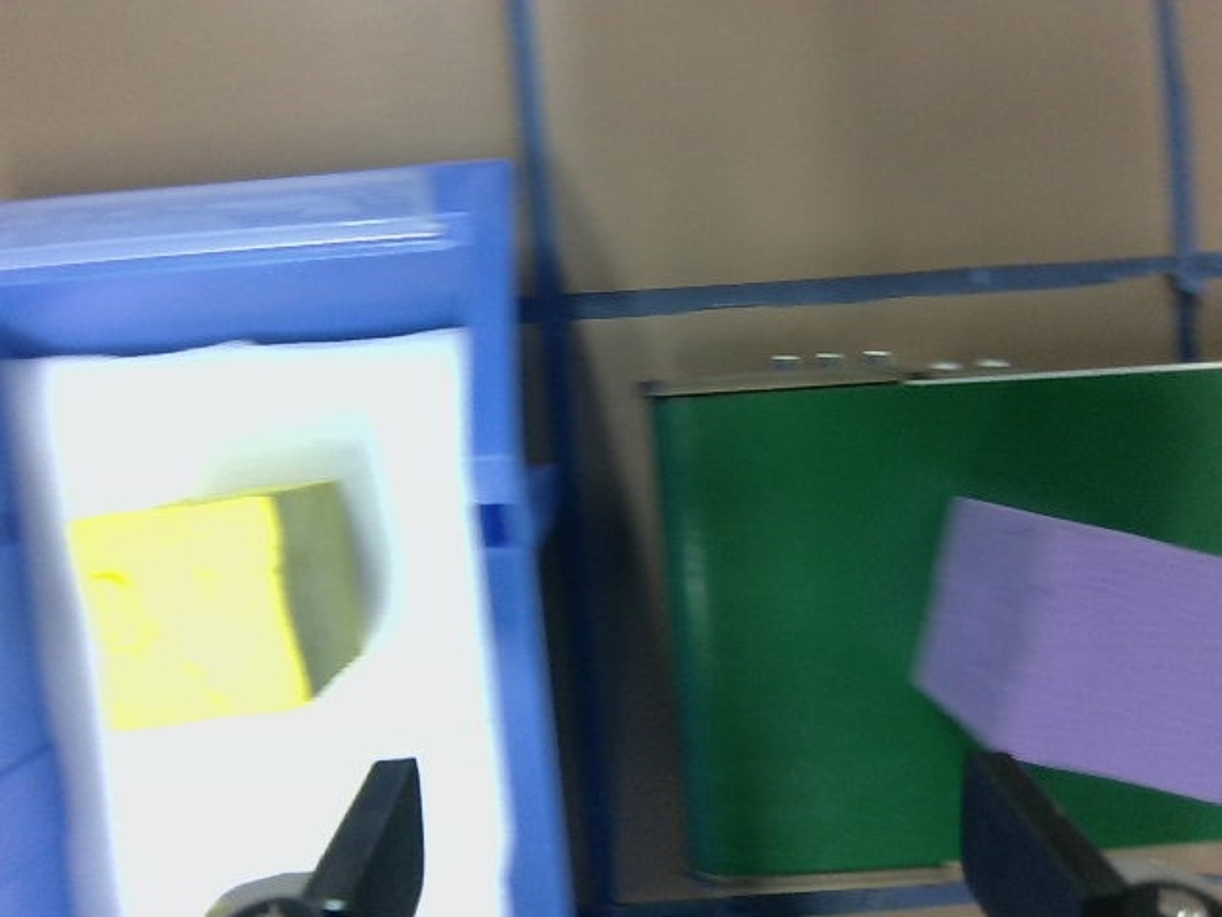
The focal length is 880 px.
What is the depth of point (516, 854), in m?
0.212
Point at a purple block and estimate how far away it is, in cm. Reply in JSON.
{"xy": [1072, 648], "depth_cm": 24.8}
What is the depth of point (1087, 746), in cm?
24.9
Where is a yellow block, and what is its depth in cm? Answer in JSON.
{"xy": [222, 602], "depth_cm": 25.1}
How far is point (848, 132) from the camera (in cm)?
33.0
